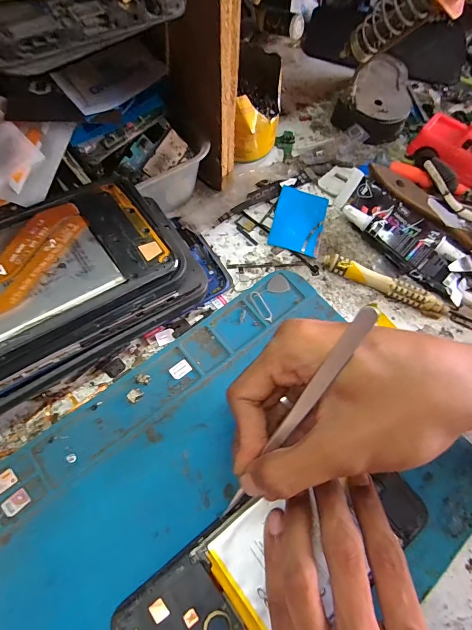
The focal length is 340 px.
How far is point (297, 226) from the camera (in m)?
0.268
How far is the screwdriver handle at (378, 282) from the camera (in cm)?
24.6
